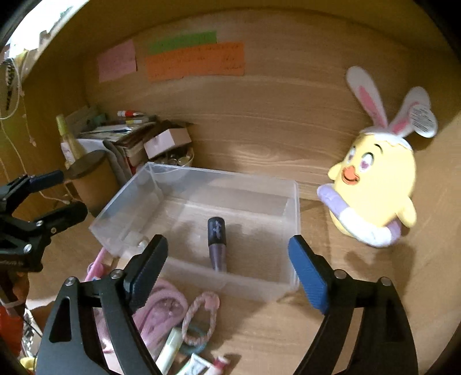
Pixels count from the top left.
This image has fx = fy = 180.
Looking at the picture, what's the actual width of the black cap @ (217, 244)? 2.5 cm
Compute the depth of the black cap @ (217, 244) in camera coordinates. 23.0 cm
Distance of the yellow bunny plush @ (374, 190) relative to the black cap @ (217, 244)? 22.6 cm
